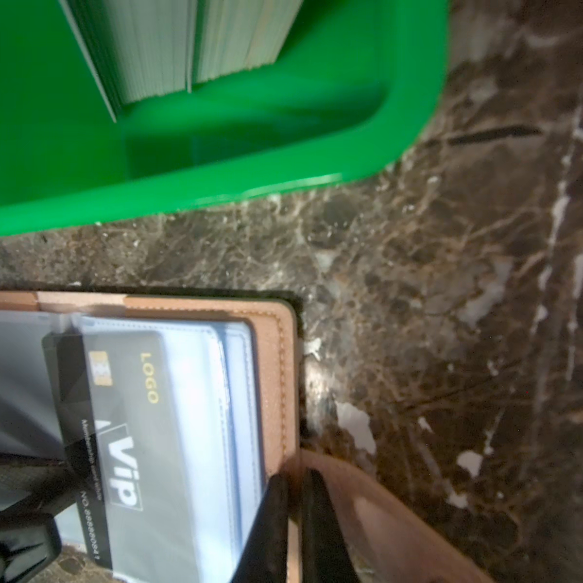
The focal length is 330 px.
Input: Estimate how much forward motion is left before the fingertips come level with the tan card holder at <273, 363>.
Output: 1.1 cm ahead.
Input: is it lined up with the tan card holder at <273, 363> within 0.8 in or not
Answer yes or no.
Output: No
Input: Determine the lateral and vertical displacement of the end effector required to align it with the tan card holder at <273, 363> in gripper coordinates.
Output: It's 0.4 cm to the left and 3.3 cm up.
